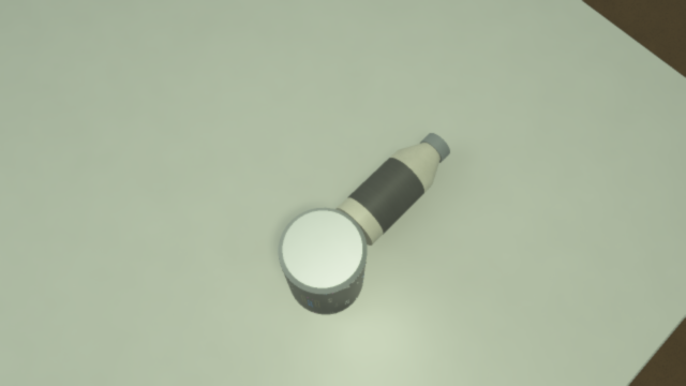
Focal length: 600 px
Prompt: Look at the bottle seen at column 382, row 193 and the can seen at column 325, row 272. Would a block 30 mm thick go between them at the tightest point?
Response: no

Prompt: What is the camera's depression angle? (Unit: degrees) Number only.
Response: 69

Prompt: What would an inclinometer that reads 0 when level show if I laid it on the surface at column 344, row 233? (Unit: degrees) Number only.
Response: 0

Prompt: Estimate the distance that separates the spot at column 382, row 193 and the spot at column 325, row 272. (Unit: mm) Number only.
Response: 121

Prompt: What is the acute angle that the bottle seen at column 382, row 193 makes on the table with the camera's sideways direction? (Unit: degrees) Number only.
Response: 45

